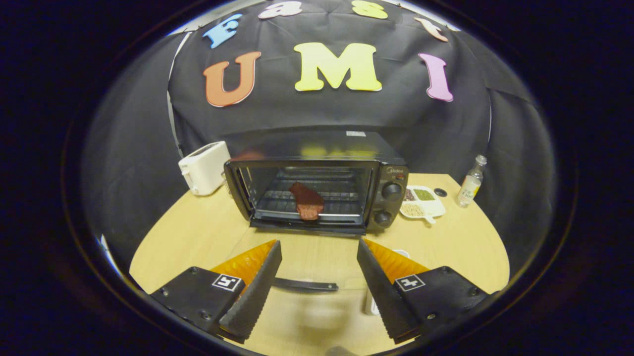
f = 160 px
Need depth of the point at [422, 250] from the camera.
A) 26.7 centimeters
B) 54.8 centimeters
A
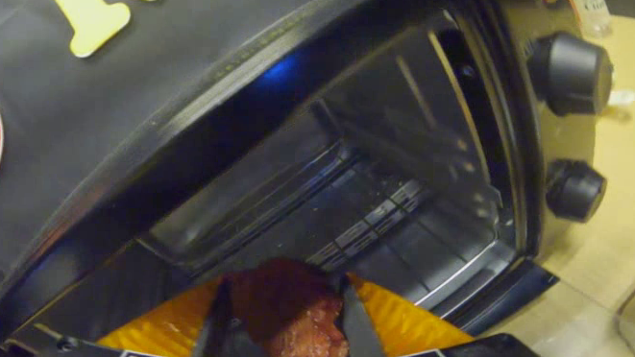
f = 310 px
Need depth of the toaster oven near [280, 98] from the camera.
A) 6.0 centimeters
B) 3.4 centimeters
A
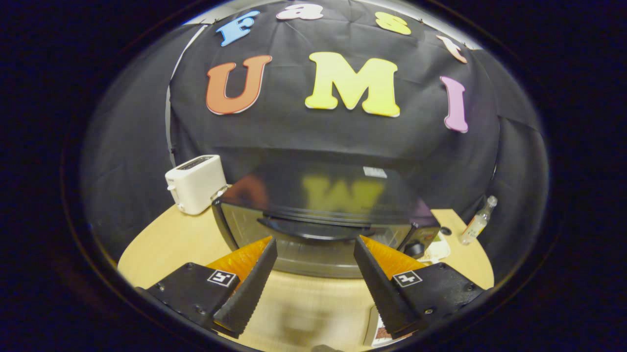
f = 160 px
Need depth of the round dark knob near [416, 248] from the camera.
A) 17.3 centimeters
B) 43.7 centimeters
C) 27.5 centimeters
A
